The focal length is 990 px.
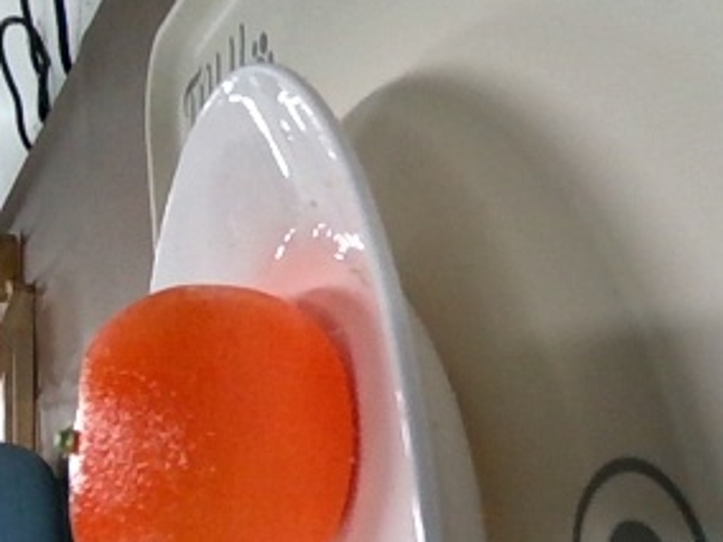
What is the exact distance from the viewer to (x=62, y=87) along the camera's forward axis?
0.72 meters

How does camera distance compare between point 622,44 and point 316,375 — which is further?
point 316,375

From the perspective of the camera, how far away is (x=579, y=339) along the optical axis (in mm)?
164

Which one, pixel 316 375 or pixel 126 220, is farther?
pixel 126 220

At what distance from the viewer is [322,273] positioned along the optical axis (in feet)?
0.76

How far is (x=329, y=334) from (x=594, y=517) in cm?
8.8

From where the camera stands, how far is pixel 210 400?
203mm

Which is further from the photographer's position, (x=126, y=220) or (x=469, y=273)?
(x=126, y=220)

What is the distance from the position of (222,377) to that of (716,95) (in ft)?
0.38

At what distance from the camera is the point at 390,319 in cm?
14.0

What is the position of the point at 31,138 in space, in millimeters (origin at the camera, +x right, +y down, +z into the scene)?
(-280, -113, 914)

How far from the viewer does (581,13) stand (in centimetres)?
16.3

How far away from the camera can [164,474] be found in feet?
0.65

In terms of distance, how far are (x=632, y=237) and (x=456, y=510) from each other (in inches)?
2.04

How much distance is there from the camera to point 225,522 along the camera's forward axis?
0.20 meters

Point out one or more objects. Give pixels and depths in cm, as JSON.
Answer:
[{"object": "orange", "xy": [212, 444], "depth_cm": 20.0}]

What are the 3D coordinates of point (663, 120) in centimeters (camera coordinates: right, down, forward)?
(4.5, -2.3, 14.4)

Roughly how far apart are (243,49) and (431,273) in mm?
154
